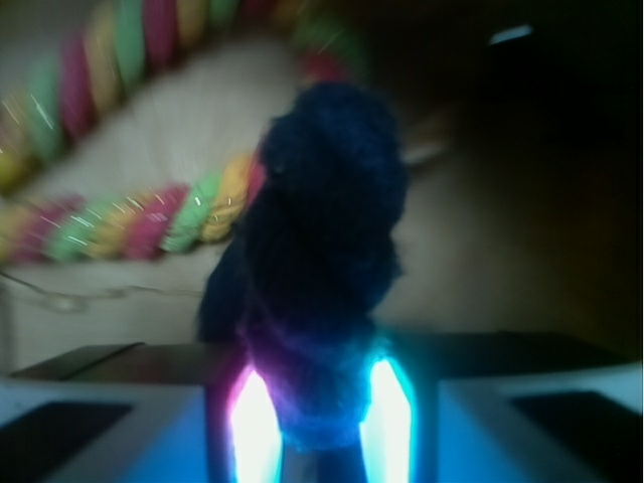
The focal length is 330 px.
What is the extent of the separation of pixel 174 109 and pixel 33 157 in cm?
4.0

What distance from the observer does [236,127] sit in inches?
3.83

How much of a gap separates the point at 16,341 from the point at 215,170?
82 millimetres

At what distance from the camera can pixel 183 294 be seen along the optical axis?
0.10 metres

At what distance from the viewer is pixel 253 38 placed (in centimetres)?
9.2

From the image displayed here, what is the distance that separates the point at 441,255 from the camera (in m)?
0.11

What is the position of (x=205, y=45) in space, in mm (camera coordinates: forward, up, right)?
(92, 57, -29)

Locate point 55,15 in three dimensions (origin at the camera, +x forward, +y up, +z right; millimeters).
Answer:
(80, 63, -68)

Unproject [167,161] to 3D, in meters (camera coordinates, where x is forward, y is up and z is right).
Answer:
(0.096, 0.025, -0.041)

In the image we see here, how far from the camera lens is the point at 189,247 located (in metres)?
0.10

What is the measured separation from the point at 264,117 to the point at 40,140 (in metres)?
0.06

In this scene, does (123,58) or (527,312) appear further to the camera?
(527,312)

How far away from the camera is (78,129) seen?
8.8cm

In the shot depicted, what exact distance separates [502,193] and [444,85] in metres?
0.04

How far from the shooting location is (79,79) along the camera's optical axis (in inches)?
3.16

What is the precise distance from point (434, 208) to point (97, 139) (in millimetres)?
104

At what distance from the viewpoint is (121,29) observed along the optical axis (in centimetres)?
7.7

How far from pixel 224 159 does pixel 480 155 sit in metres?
0.08

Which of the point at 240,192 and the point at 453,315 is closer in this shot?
the point at 240,192

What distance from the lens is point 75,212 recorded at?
8.4 cm
